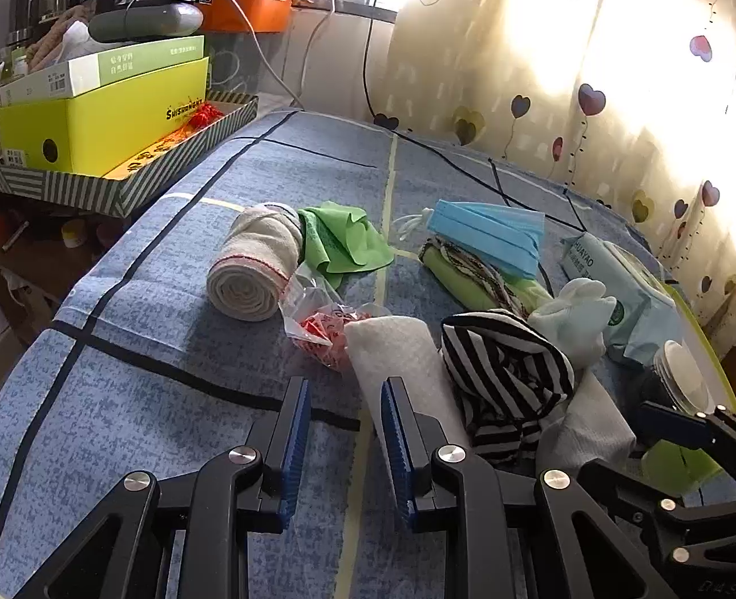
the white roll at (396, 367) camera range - 6.1 inches.
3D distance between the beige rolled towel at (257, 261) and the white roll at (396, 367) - 3.4 inches.
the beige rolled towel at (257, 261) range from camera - 6.8 inches.
